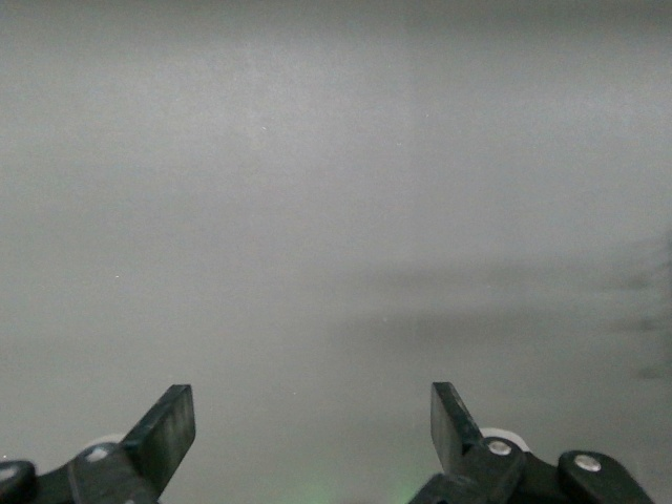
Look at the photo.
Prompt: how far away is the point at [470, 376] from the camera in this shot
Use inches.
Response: About 24.6 in

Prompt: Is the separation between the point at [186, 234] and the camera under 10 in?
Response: No

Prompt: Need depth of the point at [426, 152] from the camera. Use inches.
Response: About 22.1 in

